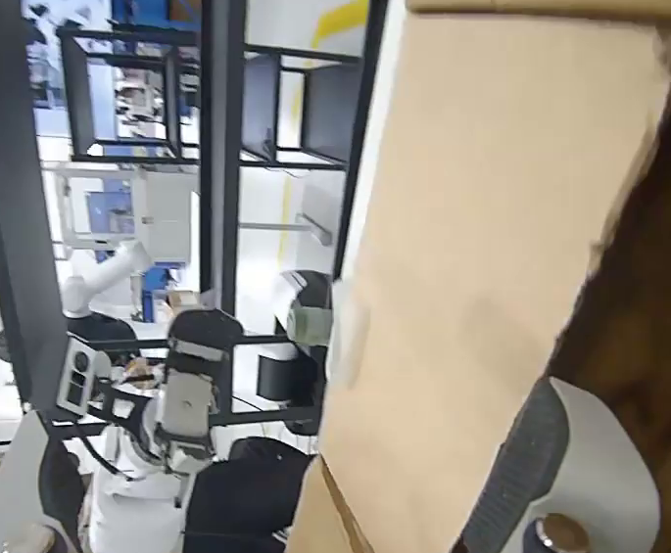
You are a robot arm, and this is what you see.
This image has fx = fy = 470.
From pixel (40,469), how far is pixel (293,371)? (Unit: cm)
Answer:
138.1 cm
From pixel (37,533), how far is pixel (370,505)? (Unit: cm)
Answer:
17.1 cm
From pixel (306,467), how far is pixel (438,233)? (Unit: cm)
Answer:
92.8 cm
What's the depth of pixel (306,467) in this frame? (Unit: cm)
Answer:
97.7 cm
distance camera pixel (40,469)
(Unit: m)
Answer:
0.087 m
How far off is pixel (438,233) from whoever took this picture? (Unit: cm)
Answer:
16.1 cm
